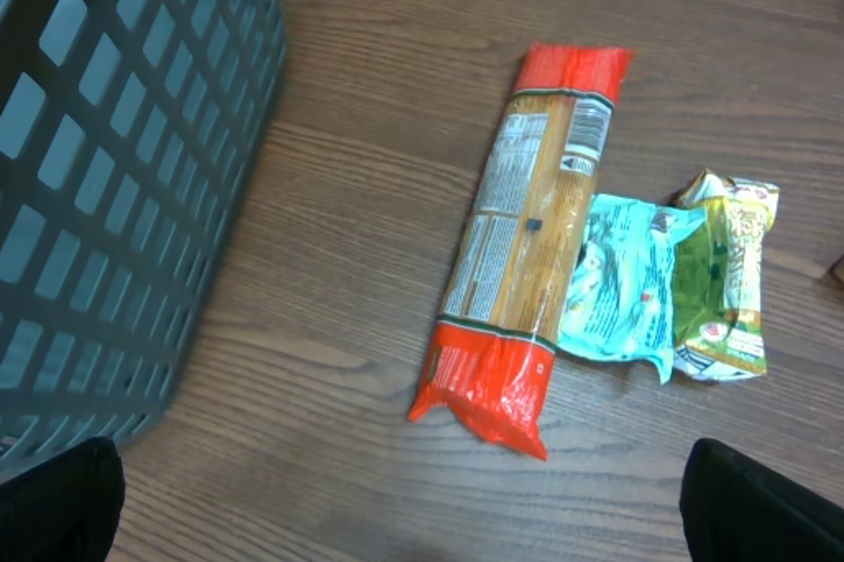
### In which horizontal direction in the image must the green packet at (721, 354) be moved to line up with the gripper?
left

### Looking from the gripper camera, is the long orange-red package or the teal packet at (614, 326) the one closer to the fingertips?
the long orange-red package

### moving the gripper 0.4 metres forward: do the fingertips end up past the green packet at (721, 354)? Write 1 for yes and 0 for no.
1

